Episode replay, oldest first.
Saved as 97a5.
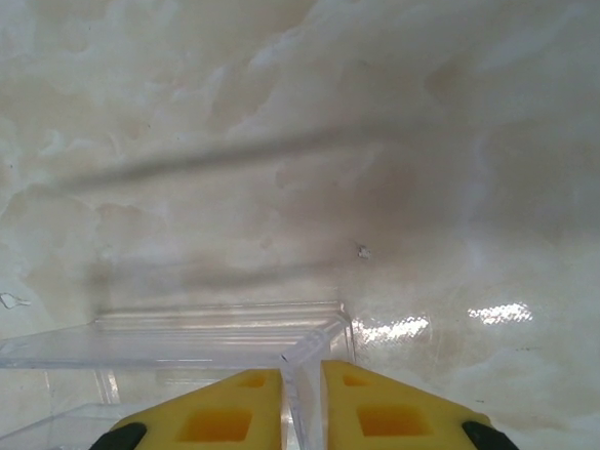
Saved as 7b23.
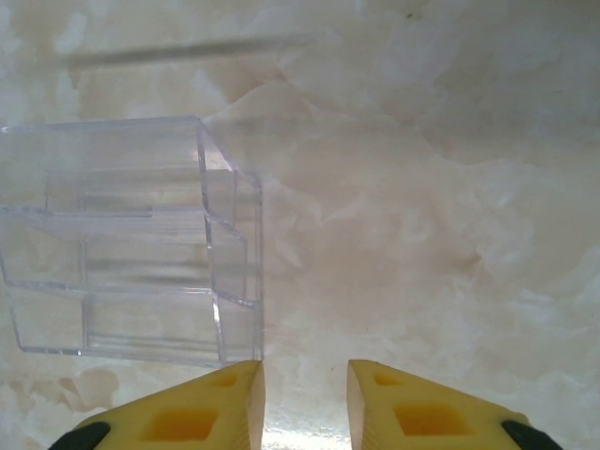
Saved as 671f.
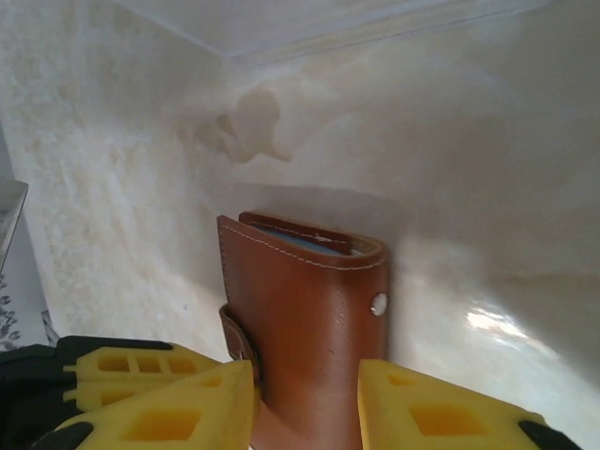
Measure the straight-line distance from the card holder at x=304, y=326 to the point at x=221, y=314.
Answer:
5.9 cm
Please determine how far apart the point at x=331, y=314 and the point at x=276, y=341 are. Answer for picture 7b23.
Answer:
3.3 cm
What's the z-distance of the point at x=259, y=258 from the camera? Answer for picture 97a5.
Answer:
14.3 cm
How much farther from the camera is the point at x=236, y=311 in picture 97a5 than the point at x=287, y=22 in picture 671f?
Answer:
2.1 cm
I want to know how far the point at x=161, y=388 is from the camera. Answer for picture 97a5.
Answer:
16.9 cm
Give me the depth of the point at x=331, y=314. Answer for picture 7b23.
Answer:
20.2 cm
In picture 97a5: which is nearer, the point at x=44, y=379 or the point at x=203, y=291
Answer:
the point at x=203, y=291
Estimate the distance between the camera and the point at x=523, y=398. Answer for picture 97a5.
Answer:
13.4 cm
